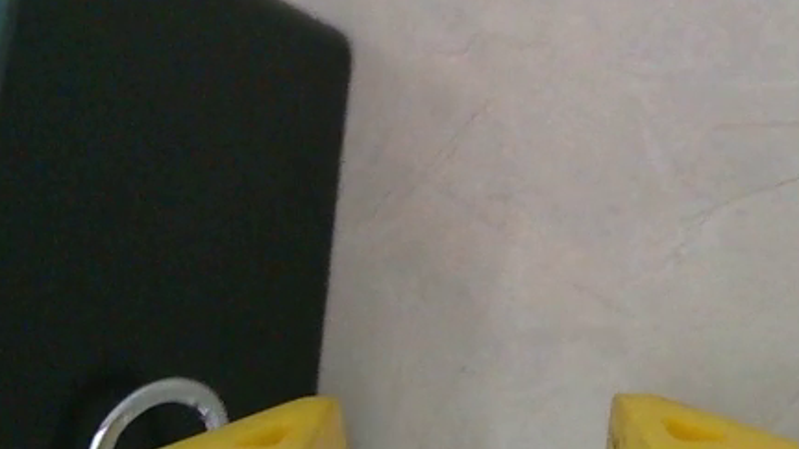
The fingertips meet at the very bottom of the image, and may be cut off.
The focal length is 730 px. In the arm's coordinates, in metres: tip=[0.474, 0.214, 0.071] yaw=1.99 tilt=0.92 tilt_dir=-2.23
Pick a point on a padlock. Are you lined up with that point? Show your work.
Padlock: at (154, 412)
Where the gripper would land if lowered vertically: (625, 421)
Offset right in the image ~ -0.082 m
Offset up in the image ~ 0.001 m
Image right, in the arm's axes = (cos(yaw), sin(yaw)) = (cos(1.99), sin(1.99)) = (-0.407, 0.913)
Image up, in the arm's axes = (-sin(yaw), cos(yaw)) = (-0.913, -0.407)
Move = offset right * image right + offset up * image up = -0.082 * (-0.407, 0.913) + 0.001 * (-0.913, -0.407) = (0.032, -0.075) m
Goal = tip + move = (0.474, 0.214) + (0.032, -0.075) = (0.506, 0.139) m
Length of the move = sqrt(0.032**2 + (-0.075)**2) = 0.082 m
Lined up (within 0.02 m)? 0.082 >= 0.02, so no
